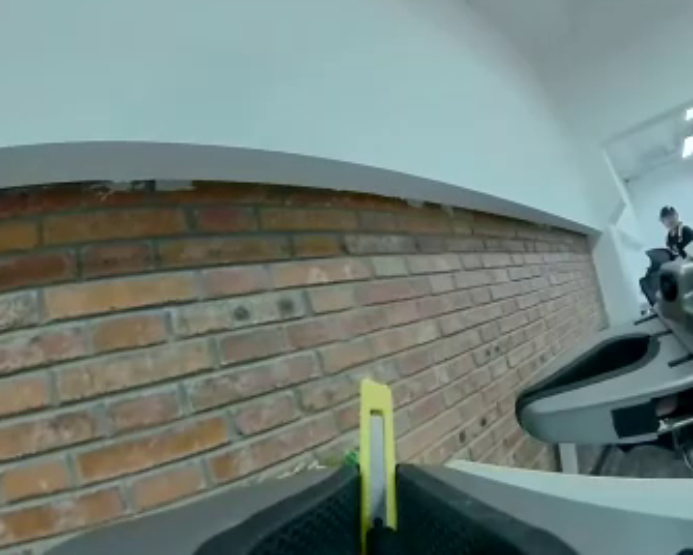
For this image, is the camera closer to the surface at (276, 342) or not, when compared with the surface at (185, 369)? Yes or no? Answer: No.
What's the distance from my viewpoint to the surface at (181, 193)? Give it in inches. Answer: Depth: 21.3 inches.
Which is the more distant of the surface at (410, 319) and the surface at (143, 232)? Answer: The surface at (410, 319) is farther.
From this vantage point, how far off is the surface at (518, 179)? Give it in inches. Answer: Somewhere near 43.9 inches.
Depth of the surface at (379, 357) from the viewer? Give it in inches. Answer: 26.3 inches.
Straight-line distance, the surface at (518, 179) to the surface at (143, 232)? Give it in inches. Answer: Straight line: 48.3 inches.
